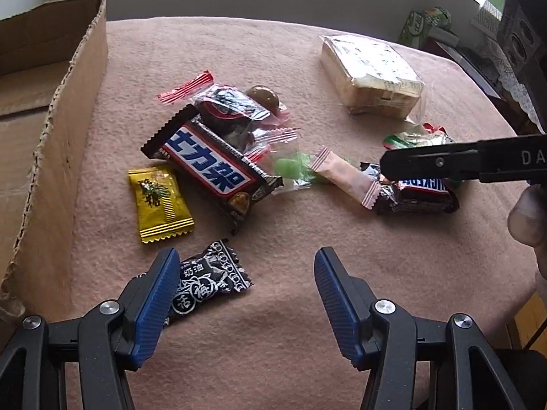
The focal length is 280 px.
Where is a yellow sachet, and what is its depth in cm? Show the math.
Pixel: (164, 217)
Endpoints: (137, 206), (183, 197)
Span in pixels = √((183 - 137)² + (206 - 197)²) = 47 px
Actual span ≈ 2.4 cm
Depth = focal length · actual span / span in pixels = 280 · 2.4 / 47 = 14.3 cm
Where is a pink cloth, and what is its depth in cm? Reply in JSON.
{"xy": [248, 384], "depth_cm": 9.7}
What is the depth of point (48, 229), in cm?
8.4
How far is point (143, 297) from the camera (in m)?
0.080
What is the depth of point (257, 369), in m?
0.102
